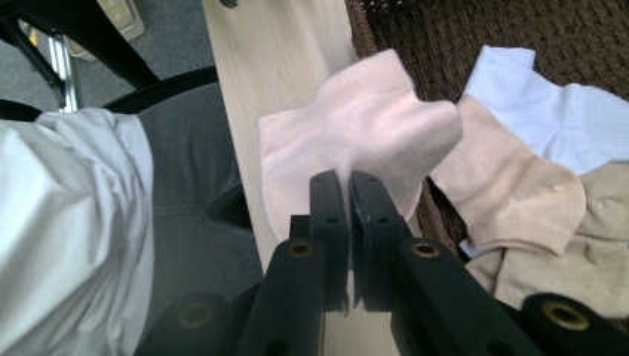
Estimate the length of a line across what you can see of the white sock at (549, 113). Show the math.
Real size ≈ 6.4 cm
Edge pixels: (531, 148), (564, 86)
Apparent size = √((564 − 531)² + (148 − 86)²) = 70 px
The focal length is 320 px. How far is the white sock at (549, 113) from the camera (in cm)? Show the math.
Depth = focal length × real size / apparent size = 320 × 6.4 / 70 = 29.3 cm
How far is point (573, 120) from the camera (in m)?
0.271
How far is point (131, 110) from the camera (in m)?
0.605
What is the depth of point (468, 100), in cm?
27.7
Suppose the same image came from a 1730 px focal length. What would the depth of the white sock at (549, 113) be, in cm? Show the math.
Depth = focal length × real size / apparent size = 1730 × 6.4 / 70 = 158.2 cm
